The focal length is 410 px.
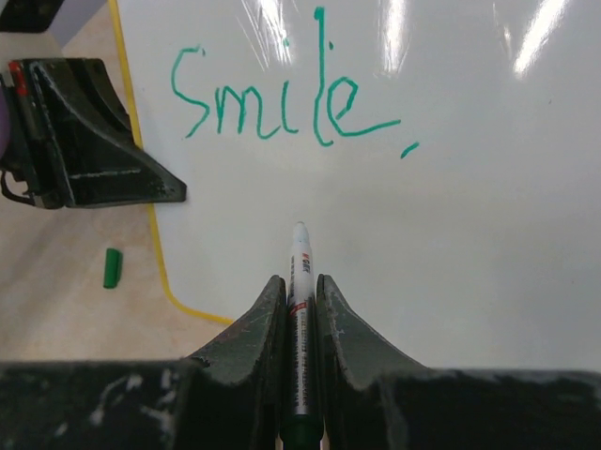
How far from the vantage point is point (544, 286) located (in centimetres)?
23.6

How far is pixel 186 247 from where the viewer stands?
32.5 centimetres

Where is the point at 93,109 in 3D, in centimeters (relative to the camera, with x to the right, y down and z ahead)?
(-14.4, -8.1, 28.8)

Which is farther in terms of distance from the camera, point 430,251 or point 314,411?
point 430,251

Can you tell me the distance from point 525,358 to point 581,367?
0.104 ft

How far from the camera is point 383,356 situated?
80 mm

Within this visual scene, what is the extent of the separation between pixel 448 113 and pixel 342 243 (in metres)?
0.106

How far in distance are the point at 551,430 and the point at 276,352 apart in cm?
6.9

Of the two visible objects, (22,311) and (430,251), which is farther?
(22,311)

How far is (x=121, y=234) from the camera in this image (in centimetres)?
43.5

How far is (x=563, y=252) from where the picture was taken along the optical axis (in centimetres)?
22.3

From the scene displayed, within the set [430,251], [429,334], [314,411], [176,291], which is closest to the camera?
[314,411]

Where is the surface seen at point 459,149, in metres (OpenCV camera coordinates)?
(0.087, -0.041, 0.219)

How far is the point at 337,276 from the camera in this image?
0.937 ft

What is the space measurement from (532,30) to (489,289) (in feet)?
0.484

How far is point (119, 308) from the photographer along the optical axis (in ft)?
1.290

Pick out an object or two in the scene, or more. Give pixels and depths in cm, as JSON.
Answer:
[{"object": "white marker", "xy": [300, 271], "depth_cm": 15.4}]

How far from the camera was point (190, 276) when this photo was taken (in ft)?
1.104
